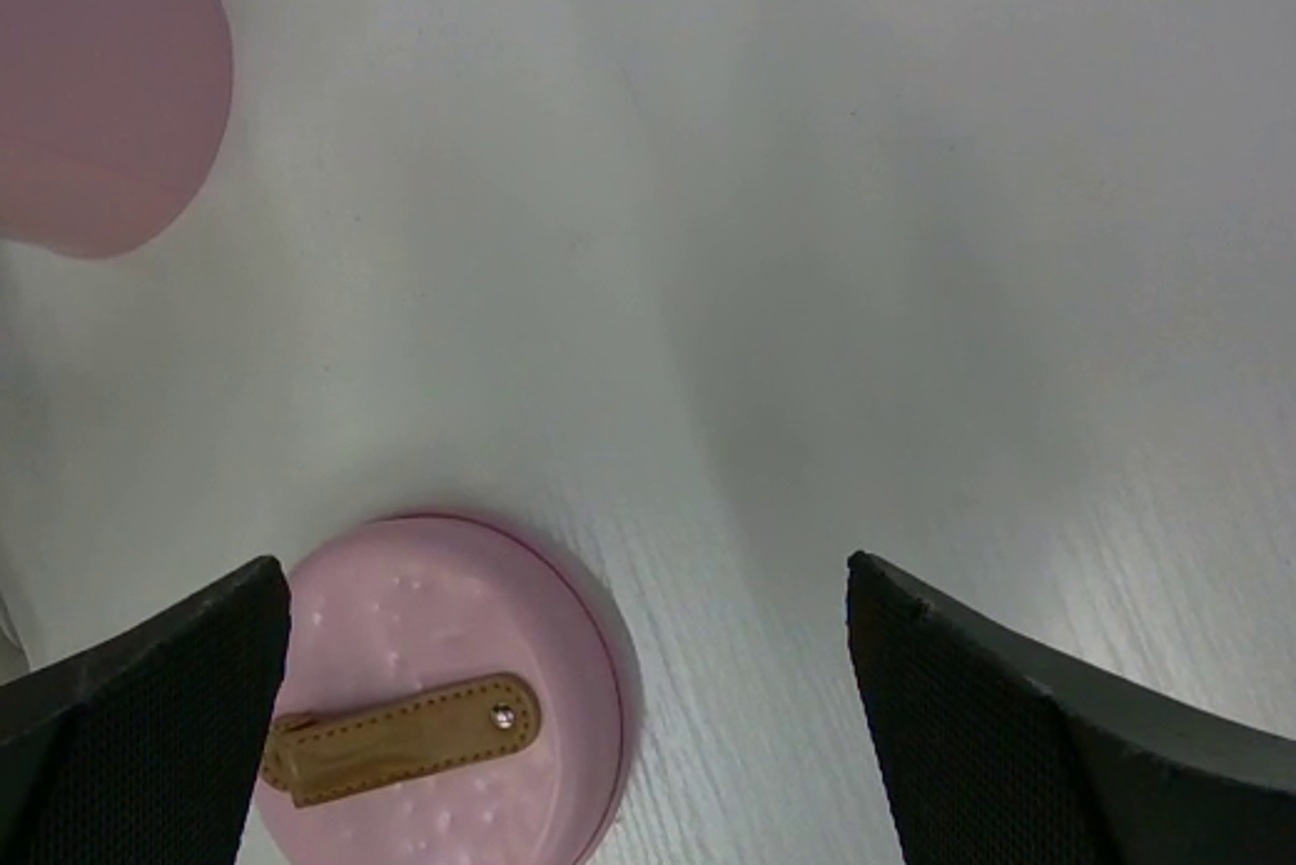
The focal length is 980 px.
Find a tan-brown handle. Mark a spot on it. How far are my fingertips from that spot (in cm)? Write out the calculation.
Where the fingertips would meet: pixel (561, 580), depth ≈ 14.9 cm
Tan-brown handle: pixel (474, 721), depth ≈ 23.3 cm
Ahead = object depth - fingertip depth = 23.3 - 14.9 = 8.4 cm
Right of the fingertips ≈ -2.2 cm
Down from the fingertips ≈ 4.6 cm
Total distance = √(ahead² + right² + down²) = √(8.4² + (-2.2)² + 4.6²) = 9.8 cm
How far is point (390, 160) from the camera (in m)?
0.27
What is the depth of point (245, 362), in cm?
28.9
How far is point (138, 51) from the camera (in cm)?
26.0
